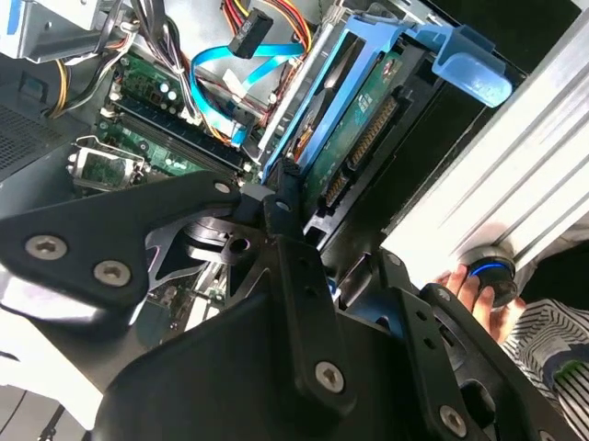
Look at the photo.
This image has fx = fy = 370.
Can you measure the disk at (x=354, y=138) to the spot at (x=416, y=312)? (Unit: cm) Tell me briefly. Roughly 6.0 centimeters in a straight line.
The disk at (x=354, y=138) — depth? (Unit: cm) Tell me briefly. The camera is 12.3 centimeters from the disk at (x=354, y=138).
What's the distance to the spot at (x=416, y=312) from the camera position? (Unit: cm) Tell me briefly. It's roughly 9.4 centimeters from the lens.
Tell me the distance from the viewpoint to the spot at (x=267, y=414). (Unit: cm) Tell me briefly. Close to 6.0 centimeters.
